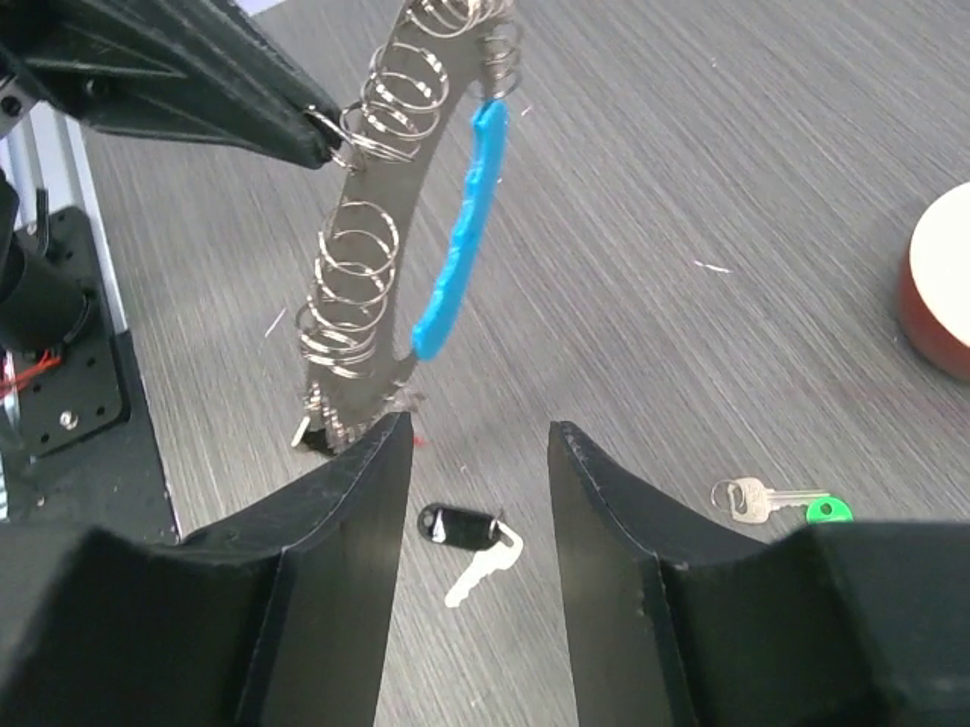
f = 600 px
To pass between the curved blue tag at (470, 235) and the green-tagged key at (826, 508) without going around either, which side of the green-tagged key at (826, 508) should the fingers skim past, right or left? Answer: left
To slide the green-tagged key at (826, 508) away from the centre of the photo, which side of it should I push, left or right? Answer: left
